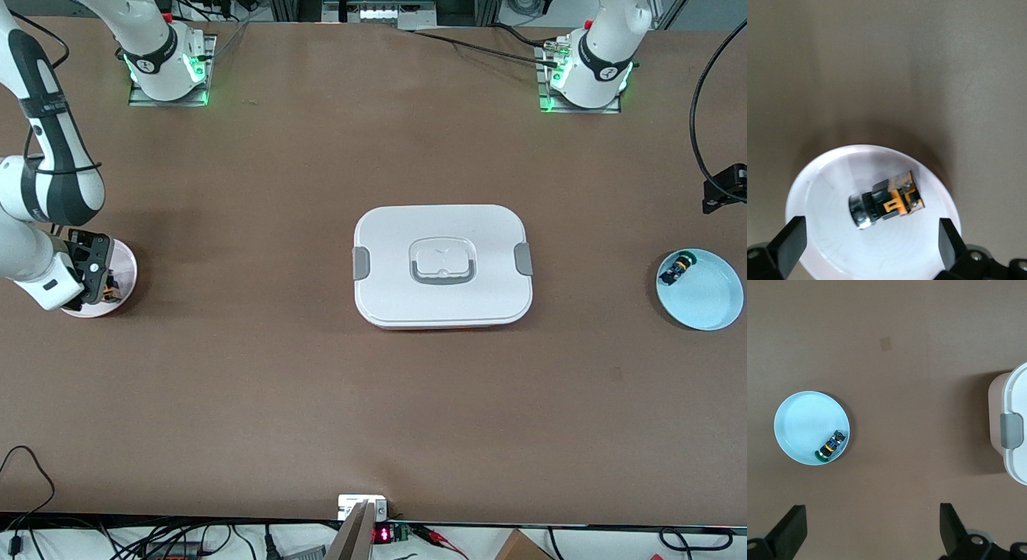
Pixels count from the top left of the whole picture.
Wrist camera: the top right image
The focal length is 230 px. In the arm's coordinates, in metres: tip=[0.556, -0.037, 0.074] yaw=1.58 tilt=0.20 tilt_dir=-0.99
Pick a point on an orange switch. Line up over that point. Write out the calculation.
Orange switch: pixel (887, 204)
Going straight down, the gripper lands at: (885, 196)
Offset right in the picture ~ 0.003 m
Offset up in the picture ~ -0.006 m
Picture right, in the arm's axes = (cos(yaw), sin(yaw)) = (cos(1.58), sin(1.58)) = (-0.009, 1.000)
Picture up, in the arm's axes = (-sin(yaw), cos(yaw)) = (-1.000, -0.009)
Move = offset right * picture right + offset up * picture up = 0.003 * (-0.009, 1.000) + (-0.006) * (-1.000, -0.009) = (0.006, 0.003) m
Target = tip + move = (0.556, -0.037) + (0.006, 0.003) = (0.562, -0.034) m
Length of the move = sqrt(0.006**2 + 0.003**2) = 0.007 m
Already lined up (within 0.02 m)? 0.007 < 0.02, so yes
